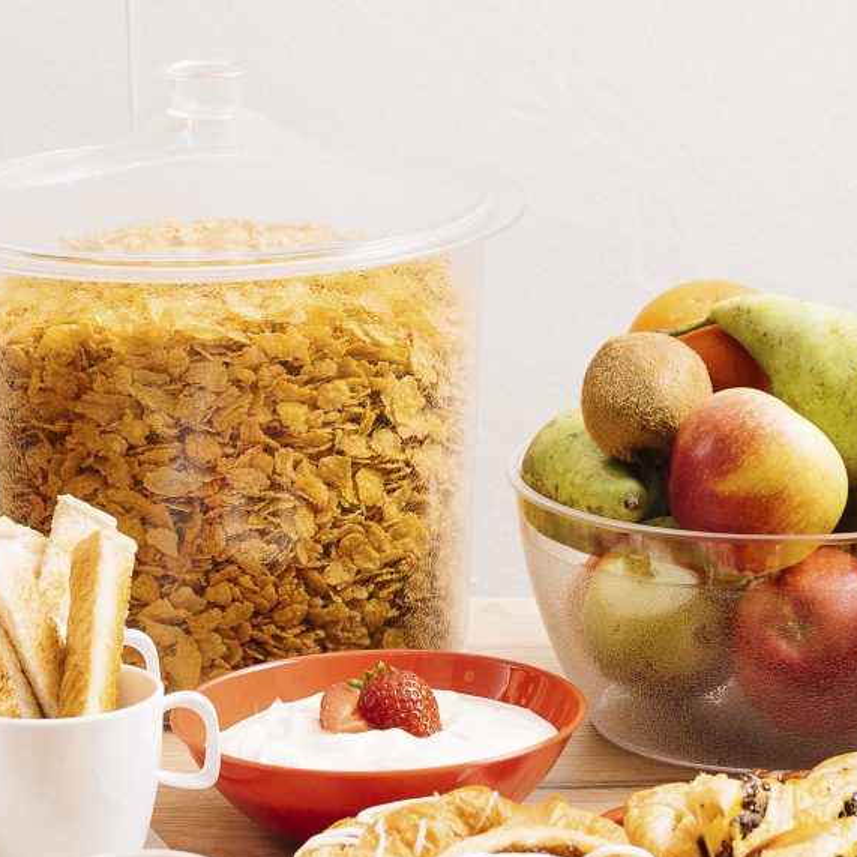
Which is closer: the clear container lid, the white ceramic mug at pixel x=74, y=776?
the white ceramic mug
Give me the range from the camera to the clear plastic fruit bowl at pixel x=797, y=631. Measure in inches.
about 42.1 inches
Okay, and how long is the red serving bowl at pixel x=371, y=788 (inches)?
about 6.0 inches
